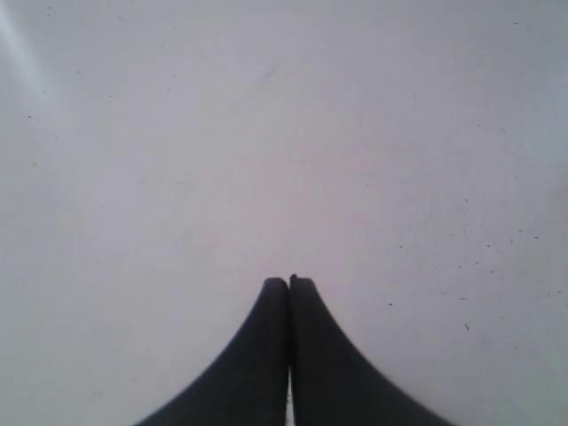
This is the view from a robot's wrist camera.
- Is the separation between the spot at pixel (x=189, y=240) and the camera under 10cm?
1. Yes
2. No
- 2. No
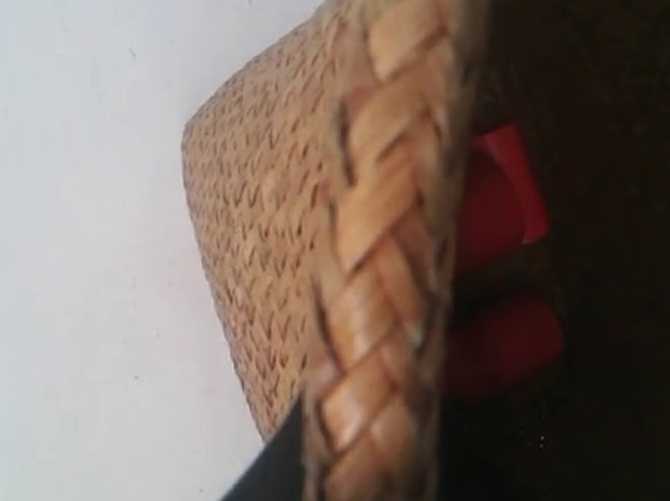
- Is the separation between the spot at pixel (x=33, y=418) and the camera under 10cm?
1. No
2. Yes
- 1. No
